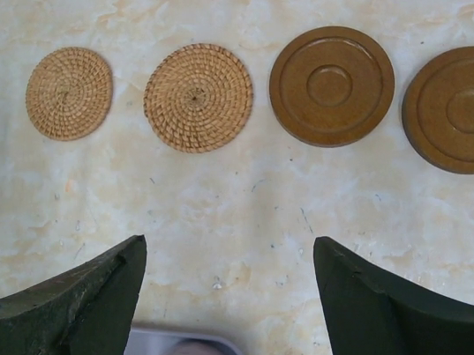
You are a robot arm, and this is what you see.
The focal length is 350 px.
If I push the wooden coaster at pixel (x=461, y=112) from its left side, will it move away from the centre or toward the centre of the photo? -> away from the centre
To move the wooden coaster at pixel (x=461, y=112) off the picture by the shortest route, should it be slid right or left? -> right
